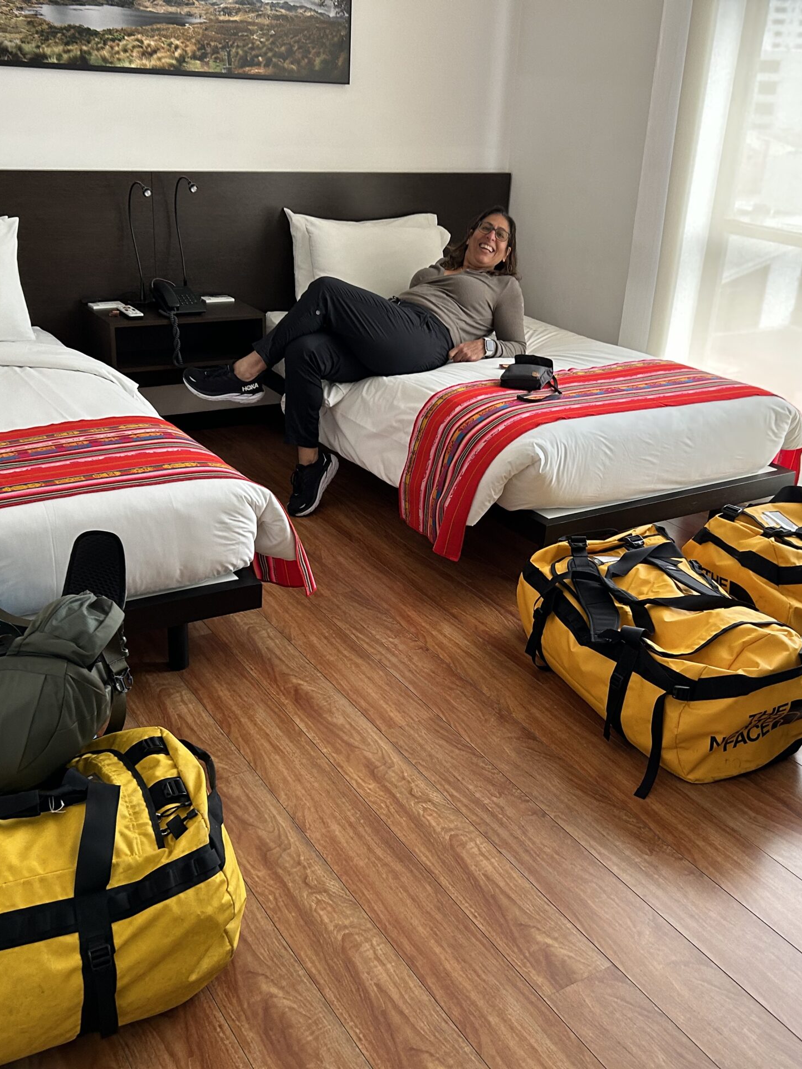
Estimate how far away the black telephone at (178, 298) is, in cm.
377.3
